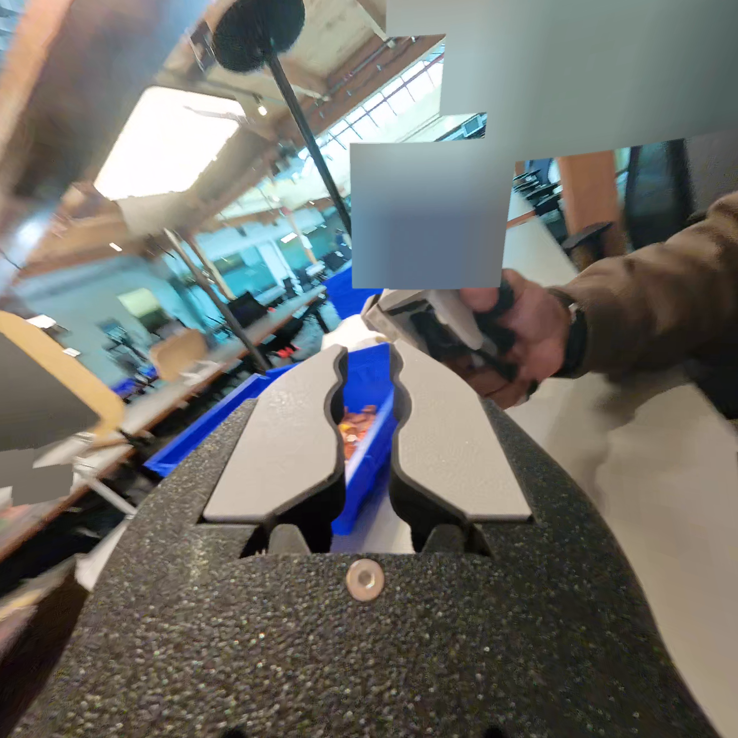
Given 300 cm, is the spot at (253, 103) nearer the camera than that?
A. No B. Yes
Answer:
A
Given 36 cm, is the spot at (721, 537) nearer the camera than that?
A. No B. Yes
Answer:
B
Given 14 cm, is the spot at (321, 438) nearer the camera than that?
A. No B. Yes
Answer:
B
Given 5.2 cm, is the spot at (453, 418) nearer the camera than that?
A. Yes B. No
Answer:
B
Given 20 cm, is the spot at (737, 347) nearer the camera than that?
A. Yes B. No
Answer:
B
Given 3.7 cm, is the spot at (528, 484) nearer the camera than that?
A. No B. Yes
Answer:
A
